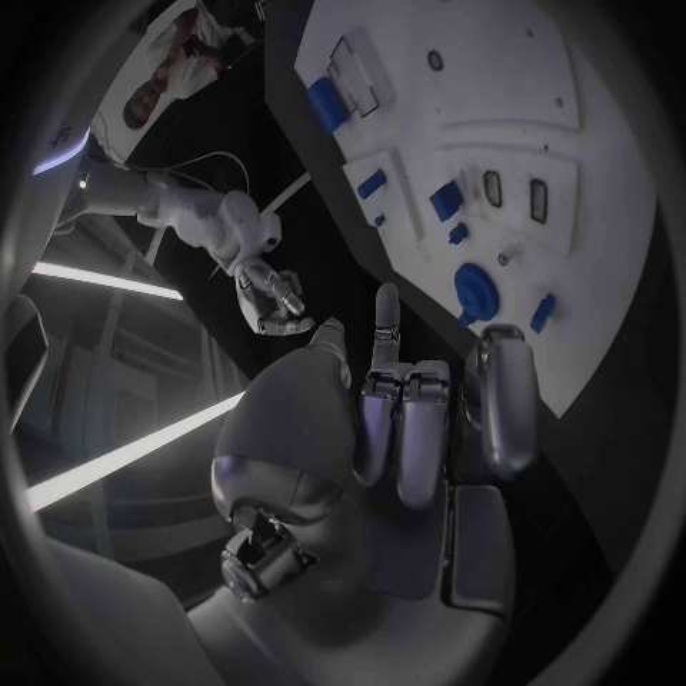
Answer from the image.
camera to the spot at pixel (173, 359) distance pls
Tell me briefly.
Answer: Looks like 1.95 m.
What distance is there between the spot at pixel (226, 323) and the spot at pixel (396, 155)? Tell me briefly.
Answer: I get 1.47 m.
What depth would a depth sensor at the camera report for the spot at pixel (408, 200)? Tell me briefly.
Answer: It's 0.19 m away.
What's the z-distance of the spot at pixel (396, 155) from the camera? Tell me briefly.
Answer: 0.17 m from the camera.
